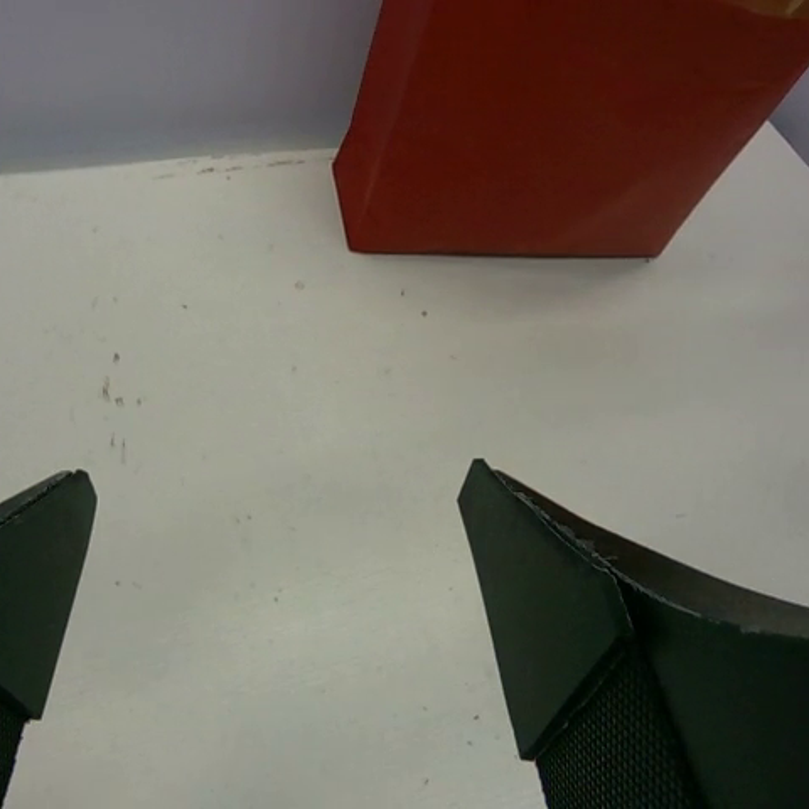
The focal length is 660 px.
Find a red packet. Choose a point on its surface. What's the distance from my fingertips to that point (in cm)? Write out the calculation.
Where the fingertips would meet: pixel (272, 518), depth ≈ 14.8 cm
Red packet: pixel (525, 127), depth ≈ 46.5 cm
Ahead = object depth − fingertip depth = 46.5 − 14.8 = 31.7 cm
Right of the fingertips ≈ 16.2 cm
Down from the fingertips ≈ -22.6 cm
Total distance = √(ahead² + right² + down²) = √(31.7² + 16.2² + (-22.6)²) = 42.2 cm
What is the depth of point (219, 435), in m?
0.476
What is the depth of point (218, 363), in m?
0.505
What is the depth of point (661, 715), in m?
0.068
